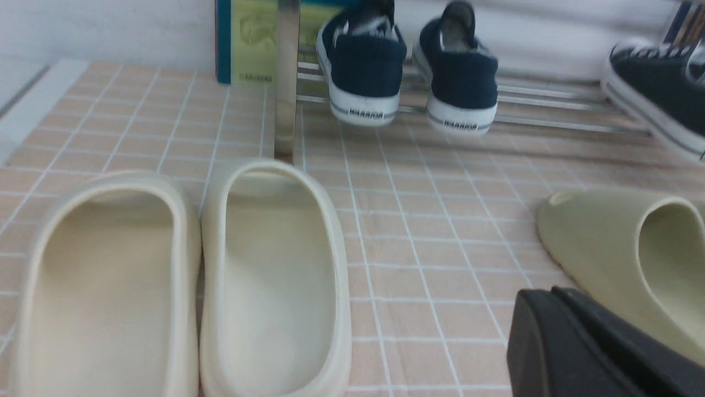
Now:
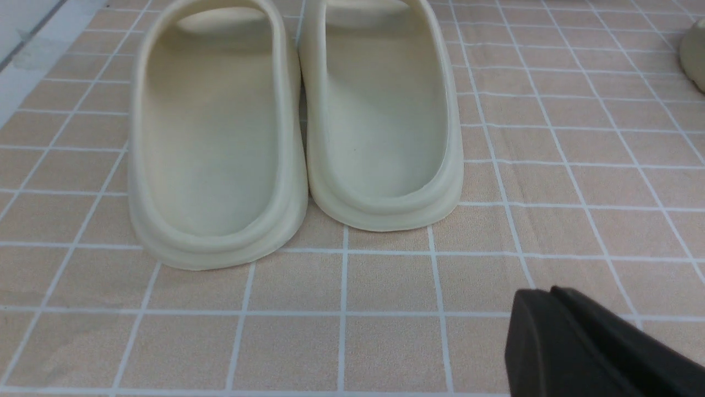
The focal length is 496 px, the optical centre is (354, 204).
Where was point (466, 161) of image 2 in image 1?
[354, 339]
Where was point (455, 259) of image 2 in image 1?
out of view
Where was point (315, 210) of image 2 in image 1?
out of view
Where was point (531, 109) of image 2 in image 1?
[414, 281]
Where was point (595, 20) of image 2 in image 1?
[469, 188]
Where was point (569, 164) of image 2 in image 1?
[446, 340]
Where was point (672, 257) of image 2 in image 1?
out of view
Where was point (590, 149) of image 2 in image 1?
[464, 323]
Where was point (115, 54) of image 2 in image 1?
[10, 220]
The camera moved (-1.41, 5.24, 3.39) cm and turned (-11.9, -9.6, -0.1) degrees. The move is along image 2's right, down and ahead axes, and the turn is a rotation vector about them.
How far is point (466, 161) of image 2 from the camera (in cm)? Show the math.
Match in image 1: (354, 339)
Lens distortion: small
Corrected for the turn = (354, 339) rotated by (11.9, 9.6, 0.1) degrees = (437, 234)
Disparity in y = 234 - 161 = 73 px
Pixels from centre = 234 - 204 = 30 px
Depth = (focal length · move down - pixels from centre · move ahead) / disparity = (496 · 5.24 - 30 · 3.39) / 73 = (2599.04 - 101.7) / 73 = 2497.34 / 73 = 34.2 cm
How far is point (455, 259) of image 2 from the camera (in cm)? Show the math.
Match in image 1: out of view, so can't triangulate
Depth by eye ≈ 28.1 cm
